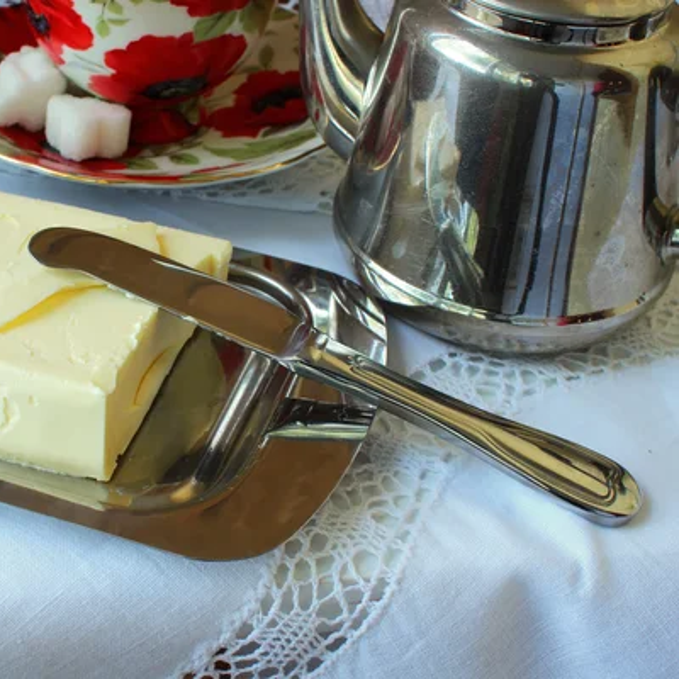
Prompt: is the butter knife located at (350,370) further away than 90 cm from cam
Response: no

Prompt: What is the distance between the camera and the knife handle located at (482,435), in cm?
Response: 41.5 cm

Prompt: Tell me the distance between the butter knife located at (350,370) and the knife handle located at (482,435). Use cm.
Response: 4.0 cm

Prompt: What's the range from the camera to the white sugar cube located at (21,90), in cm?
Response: 53.4 cm

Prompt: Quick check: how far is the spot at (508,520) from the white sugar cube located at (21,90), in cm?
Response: 23.1 cm

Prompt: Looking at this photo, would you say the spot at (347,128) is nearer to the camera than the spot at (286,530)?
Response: no

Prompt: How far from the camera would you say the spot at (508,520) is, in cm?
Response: 41.4 cm

